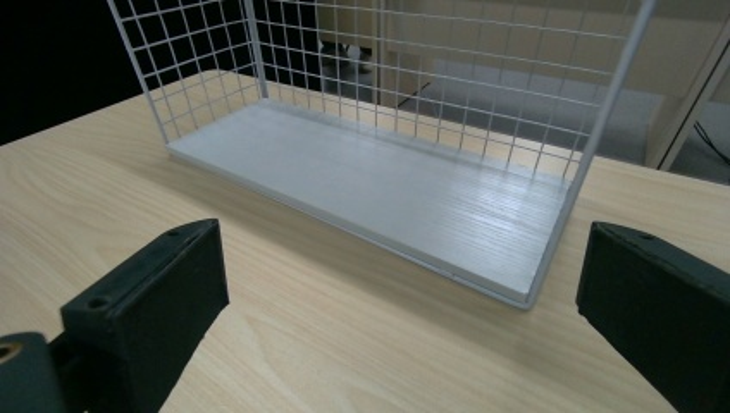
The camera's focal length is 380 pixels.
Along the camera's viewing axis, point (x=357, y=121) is 45.4 cm out.
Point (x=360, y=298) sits 26.2 cm from the camera.
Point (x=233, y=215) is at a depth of 33.7 cm.
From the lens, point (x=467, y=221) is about 31.3 cm away.
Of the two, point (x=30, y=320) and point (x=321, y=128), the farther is point (x=321, y=128).
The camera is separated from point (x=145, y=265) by 6.8 cm.
